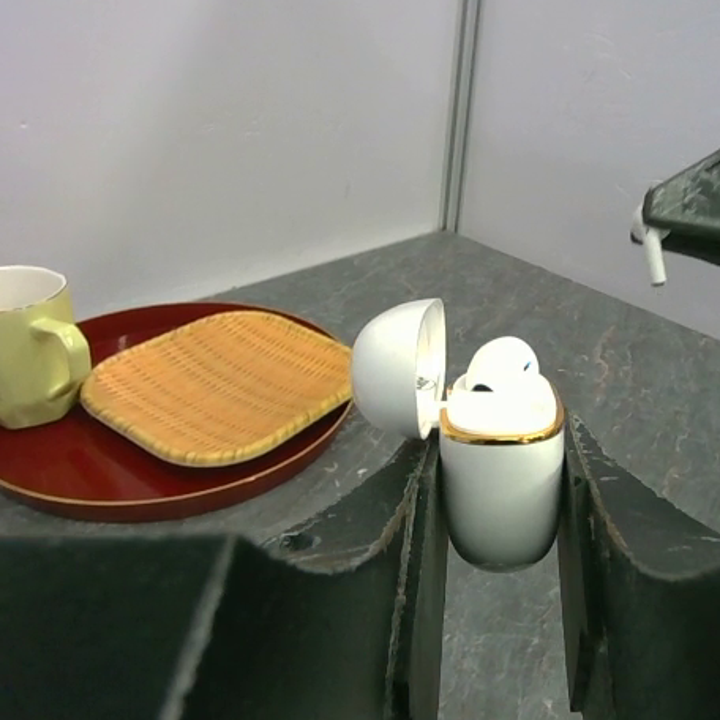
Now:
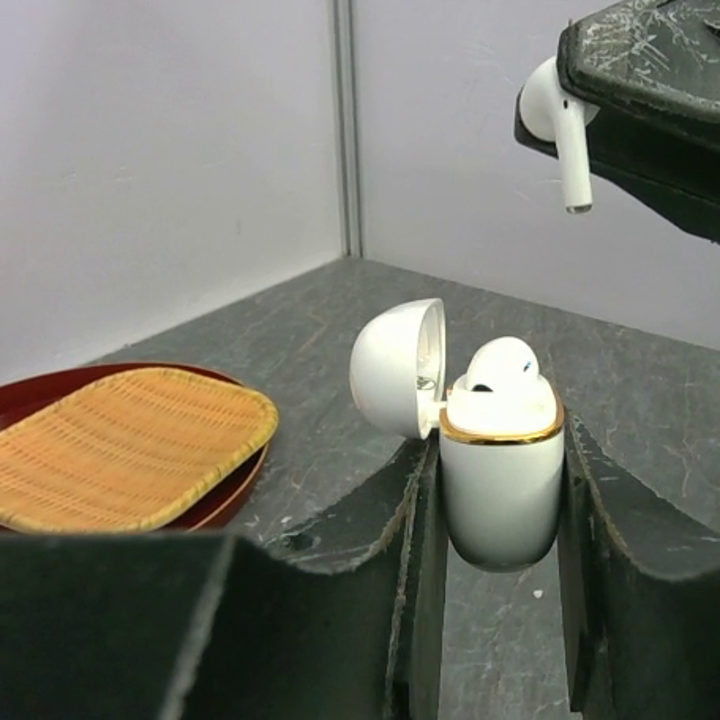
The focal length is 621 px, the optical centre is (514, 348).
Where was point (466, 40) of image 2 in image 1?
[590, 31]
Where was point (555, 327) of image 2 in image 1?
[637, 327]
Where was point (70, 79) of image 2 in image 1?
[221, 36]
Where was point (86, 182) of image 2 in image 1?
[221, 132]
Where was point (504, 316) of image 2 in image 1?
[588, 309]
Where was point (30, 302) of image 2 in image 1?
[160, 237]
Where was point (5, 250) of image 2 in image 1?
[146, 187]
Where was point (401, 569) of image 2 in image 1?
on the gripper
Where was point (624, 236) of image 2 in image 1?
out of view
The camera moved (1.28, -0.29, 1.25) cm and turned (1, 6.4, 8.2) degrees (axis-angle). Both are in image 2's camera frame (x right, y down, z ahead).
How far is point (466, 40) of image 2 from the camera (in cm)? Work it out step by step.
Match in image 1: (590, 31)
Lens distortion: small
Corrected for the turn = (590, 31) rotated by (-1, -6.4, -8.2) degrees = (476, 43)
Disparity in x = 476 − 466 = 10 px
Pixels from centre = 476 − 514 = -38 px
Depth = (focal length × move right − pixels from centre × move ahead) ÷ disparity = (621 × 1.28 − (-38) × 1.25) ÷ 10 = (794.88 − (-47.5)) ÷ 10 = 842.38 ÷ 10 = 84.2 cm
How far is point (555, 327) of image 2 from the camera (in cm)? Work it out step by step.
Match in image 1: (637, 327)
Lens distortion: small
Corrected for the turn = (637, 327) rotated by (-1, -6.4, -8.2) degrees = (563, 326)
Disparity in x = 563 − 555 = 8 px, too small to triangulate
Depth ≈ 81.9 cm
